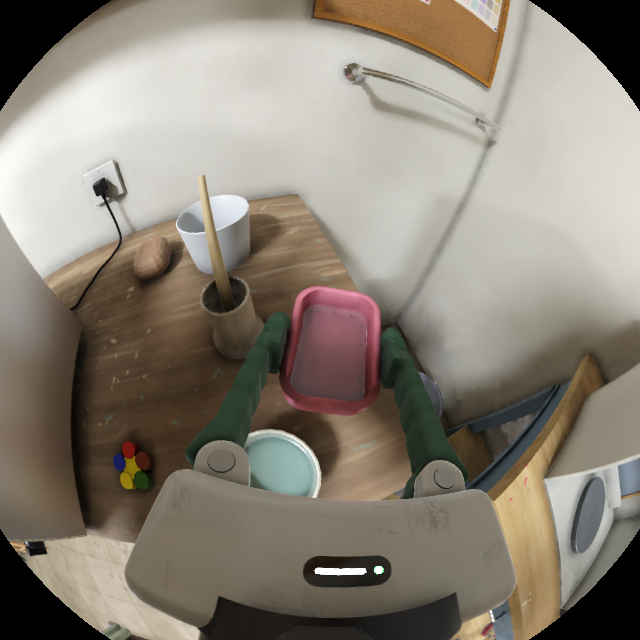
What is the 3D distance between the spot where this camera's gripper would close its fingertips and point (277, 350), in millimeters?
52

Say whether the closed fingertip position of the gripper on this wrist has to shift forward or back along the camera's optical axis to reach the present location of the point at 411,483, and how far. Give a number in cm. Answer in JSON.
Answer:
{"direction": "back", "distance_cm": 10.7}

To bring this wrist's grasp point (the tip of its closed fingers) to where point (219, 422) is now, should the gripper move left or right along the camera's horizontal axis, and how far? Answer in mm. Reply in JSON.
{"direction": "left", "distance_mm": 49}

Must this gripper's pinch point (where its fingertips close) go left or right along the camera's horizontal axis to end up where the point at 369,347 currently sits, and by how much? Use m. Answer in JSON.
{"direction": "right", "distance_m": 0.028}

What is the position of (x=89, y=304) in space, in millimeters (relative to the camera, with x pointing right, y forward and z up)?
(-435, 278, 29)

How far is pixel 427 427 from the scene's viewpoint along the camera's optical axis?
0.285 feet

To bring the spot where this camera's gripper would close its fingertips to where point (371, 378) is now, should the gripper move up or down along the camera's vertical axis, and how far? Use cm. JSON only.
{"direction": "down", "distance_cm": 2.6}

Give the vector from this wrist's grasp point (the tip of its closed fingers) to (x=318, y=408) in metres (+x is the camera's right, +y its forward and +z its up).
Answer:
(-0.012, -0.030, -0.043)

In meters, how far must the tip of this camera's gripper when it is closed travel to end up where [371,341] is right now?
0.029

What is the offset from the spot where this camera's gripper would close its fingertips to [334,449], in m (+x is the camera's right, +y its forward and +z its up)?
(0.004, 0.040, -0.120)

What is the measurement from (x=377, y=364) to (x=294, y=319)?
6.9 centimetres

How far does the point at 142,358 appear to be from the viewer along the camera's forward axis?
24.4 cm

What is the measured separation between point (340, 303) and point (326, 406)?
0.310 ft

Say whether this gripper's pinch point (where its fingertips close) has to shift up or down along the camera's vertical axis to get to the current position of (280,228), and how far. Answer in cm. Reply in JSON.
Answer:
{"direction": "up", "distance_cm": 19.1}

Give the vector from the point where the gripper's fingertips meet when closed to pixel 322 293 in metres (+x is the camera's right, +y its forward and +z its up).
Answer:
(-0.009, 0.018, 0.038)

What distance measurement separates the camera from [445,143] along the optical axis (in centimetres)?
46.3

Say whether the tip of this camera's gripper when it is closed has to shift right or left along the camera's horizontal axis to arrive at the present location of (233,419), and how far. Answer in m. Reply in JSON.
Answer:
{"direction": "left", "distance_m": 0.045}

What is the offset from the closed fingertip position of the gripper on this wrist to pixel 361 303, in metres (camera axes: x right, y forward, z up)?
(0.025, 0.021, 0.030)

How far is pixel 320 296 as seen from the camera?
197mm

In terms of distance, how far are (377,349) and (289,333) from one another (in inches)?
2.57
